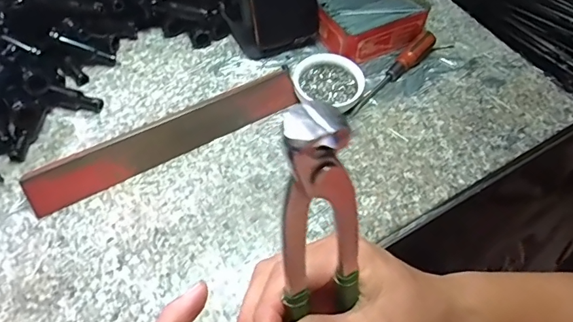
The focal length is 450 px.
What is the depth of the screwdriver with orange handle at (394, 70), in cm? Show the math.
Endpoints: (346, 114), (434, 35)
Actual size ≈ 13.0 cm
Size in pixels = sqrt((434 - 346)^2 + (114 - 35)^2) = 118 px
Distance = focal length * actual size / size in pixels = 450 * 13.0 / 118 = 49.6 cm
